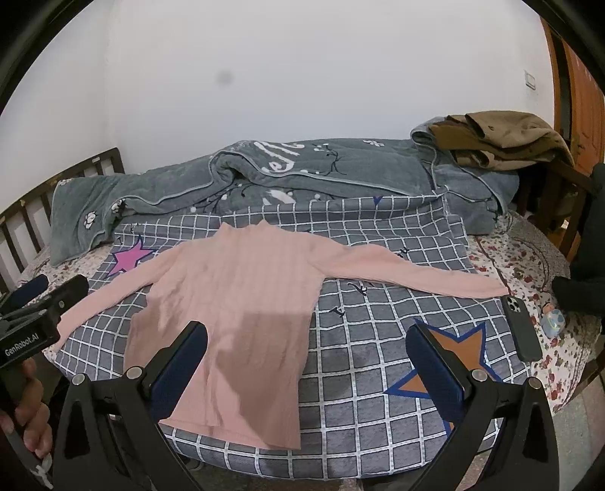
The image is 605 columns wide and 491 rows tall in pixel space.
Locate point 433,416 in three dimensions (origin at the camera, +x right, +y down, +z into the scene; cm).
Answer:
(16.0, 20.3, 21.4)

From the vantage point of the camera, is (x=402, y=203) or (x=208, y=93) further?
(x=208, y=93)

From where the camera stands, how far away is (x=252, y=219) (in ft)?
2.03

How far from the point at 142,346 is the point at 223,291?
7.33 inches

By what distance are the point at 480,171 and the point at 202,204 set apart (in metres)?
0.82

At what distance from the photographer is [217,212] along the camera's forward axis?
0.64 metres

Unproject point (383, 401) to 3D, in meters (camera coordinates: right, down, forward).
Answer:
(0.096, 0.182, 0.242)

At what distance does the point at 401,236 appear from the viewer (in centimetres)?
54.7

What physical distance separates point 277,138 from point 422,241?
0.72 metres

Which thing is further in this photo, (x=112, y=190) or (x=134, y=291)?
(x=112, y=190)

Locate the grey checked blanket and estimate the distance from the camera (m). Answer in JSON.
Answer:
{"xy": [378, 339], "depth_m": 0.304}

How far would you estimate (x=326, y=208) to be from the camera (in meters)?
0.59

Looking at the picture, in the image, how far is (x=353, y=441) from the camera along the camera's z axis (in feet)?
0.70

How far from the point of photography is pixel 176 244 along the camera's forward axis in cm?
58.2

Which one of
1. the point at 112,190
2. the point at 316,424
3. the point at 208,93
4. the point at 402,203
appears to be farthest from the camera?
the point at 208,93

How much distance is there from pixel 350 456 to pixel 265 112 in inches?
42.29

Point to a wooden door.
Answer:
[582,98]

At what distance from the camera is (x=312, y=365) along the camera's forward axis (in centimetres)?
28.8

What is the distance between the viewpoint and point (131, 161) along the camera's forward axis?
3.120ft
